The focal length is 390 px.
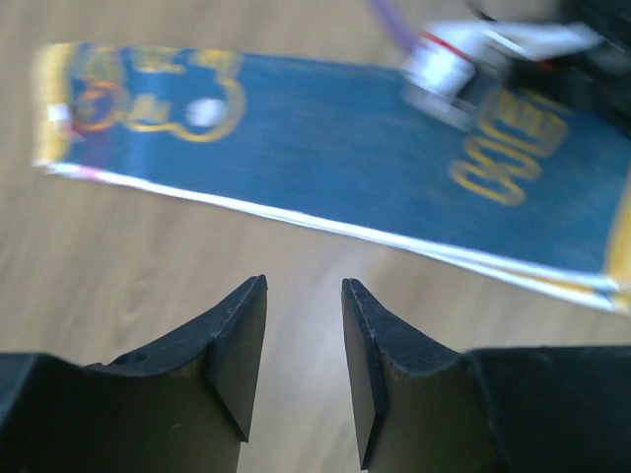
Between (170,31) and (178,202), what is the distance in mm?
165

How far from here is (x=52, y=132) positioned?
1.283ft

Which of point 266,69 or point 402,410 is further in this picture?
point 266,69

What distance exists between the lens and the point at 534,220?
266mm

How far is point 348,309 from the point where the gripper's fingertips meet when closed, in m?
0.033

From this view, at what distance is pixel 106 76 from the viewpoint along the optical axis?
0.376m

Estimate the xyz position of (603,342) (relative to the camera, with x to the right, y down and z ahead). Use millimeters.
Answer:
(192, 68, 257)

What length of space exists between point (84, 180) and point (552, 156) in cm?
40.8

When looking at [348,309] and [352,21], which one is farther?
[352,21]

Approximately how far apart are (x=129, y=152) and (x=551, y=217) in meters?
0.356

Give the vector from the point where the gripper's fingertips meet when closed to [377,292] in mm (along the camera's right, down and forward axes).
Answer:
(51, 22, 147)

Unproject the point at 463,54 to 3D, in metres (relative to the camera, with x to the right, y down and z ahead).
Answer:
(0.075, -0.096, 0.196)

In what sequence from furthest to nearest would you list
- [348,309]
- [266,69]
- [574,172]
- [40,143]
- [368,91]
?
[40,143], [266,69], [368,91], [574,172], [348,309]

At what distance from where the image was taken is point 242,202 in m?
0.326

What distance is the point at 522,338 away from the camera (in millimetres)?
269

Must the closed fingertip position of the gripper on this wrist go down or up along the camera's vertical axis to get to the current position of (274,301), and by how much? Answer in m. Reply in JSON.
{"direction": "down", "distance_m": 0.032}

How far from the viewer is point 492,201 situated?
273 mm

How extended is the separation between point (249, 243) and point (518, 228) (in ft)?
0.675

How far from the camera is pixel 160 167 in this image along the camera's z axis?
0.349 metres

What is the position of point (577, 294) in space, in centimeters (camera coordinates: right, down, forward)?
(17.7, 3.6, 26.2)

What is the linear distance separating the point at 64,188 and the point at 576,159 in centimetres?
44.9

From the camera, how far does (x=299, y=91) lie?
0.317m

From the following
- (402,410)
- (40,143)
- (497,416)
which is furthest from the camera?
(40,143)

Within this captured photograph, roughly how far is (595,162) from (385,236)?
0.152 m

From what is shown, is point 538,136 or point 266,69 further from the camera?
point 266,69

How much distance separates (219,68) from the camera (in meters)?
0.341

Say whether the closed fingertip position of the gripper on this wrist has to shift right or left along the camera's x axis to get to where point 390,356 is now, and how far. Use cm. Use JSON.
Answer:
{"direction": "right", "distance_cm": 2.0}
